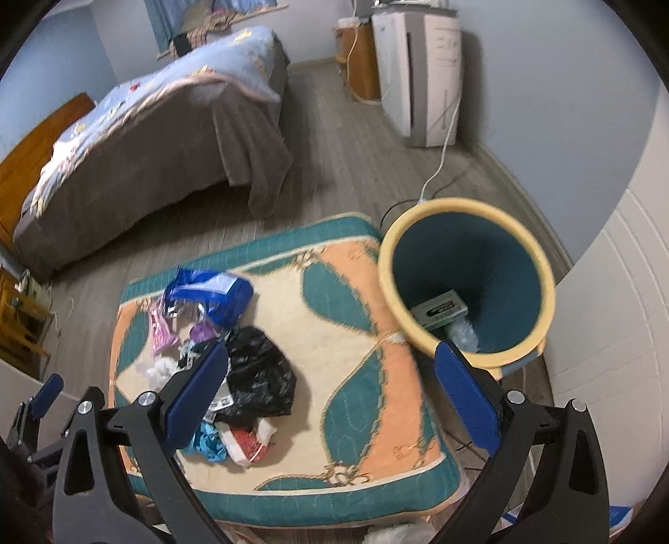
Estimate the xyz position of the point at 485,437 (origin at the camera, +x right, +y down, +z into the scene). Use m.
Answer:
(0.049, 0.052, 0.059)

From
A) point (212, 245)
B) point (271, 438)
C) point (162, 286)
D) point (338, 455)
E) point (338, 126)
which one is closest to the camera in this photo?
point (338, 455)

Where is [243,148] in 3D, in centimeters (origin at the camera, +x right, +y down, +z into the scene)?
(-25.2, -35.9, 64.4)

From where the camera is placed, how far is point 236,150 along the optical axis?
630mm

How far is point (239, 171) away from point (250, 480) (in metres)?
0.724

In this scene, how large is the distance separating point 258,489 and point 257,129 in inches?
33.52

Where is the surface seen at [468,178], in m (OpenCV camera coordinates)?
(0.490, -0.342, 0.783)

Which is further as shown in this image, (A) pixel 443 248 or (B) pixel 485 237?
(A) pixel 443 248

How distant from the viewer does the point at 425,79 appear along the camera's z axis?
674 mm

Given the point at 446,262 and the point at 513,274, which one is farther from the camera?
the point at 446,262

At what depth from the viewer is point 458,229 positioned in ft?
1.281

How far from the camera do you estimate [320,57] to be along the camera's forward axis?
2.219 meters

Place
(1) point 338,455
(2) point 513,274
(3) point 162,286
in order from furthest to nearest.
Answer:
(3) point 162,286 → (2) point 513,274 → (1) point 338,455

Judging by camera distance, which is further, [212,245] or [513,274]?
[212,245]

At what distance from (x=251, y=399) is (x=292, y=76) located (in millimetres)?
2781

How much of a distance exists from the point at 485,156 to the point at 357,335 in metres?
0.888

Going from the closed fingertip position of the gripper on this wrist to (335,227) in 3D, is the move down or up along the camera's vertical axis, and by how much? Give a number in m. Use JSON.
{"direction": "up", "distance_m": 0.110}

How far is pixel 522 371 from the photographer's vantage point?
42.8 centimetres

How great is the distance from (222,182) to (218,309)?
2.879 feet

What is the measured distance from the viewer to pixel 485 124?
70.7cm

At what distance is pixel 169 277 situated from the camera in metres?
0.413

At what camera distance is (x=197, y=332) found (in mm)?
307

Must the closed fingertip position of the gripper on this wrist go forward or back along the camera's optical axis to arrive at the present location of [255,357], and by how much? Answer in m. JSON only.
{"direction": "forward", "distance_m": 0.136}

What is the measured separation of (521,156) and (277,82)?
125.8cm

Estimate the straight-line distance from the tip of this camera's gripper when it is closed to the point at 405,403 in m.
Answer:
0.182

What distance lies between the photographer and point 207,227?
84.9 centimetres

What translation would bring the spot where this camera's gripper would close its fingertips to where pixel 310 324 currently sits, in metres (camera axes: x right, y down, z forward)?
(-0.028, 0.028, 0.200)
